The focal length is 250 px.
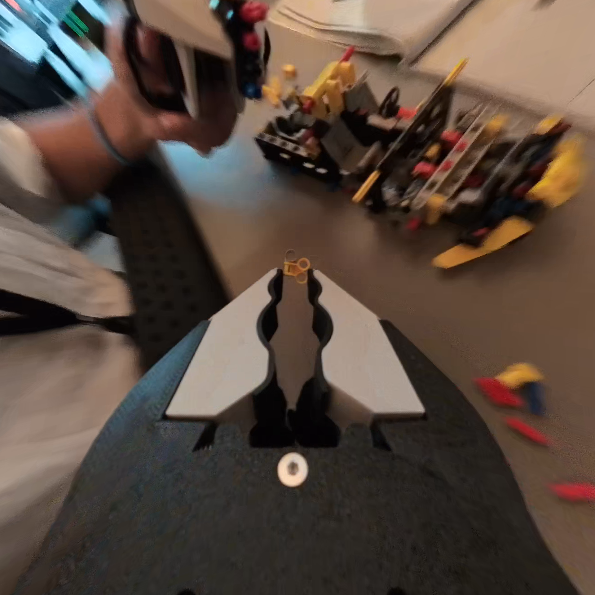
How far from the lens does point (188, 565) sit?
1.52 inches

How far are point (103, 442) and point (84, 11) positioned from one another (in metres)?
1.042

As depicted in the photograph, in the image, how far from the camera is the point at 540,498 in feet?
0.398

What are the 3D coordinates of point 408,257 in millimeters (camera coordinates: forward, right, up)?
(182, 81, 29)

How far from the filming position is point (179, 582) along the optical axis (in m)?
0.037

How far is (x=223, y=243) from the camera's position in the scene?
259 millimetres

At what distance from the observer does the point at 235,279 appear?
0.784 feet

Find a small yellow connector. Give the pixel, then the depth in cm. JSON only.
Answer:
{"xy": [297, 267], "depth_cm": 14.8}

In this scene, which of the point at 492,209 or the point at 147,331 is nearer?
the point at 492,209

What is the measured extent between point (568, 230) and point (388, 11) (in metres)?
0.273

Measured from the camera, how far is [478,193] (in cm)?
15.0

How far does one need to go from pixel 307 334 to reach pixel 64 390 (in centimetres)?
21.4

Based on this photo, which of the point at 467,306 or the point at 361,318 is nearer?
the point at 361,318

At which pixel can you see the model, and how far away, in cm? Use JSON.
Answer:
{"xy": [418, 154], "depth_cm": 17.4}

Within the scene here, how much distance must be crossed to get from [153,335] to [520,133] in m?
0.310

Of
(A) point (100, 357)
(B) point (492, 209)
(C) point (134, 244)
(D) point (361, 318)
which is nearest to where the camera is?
(D) point (361, 318)

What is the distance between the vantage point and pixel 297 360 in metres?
0.191

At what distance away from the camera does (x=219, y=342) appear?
0.280ft

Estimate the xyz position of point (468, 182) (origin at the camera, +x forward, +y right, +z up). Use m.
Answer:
(0.171, 0.117, 0.079)
